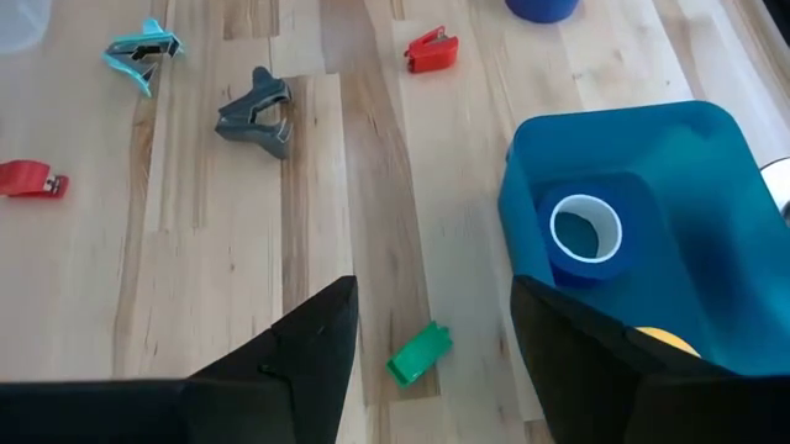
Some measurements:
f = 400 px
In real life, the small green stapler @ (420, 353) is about 4.1 centimetres long.
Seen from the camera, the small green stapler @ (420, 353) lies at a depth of 22.1 centimetres.
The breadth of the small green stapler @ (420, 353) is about 1.9 centimetres.
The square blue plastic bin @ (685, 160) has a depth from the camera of 24.7 centimetres.
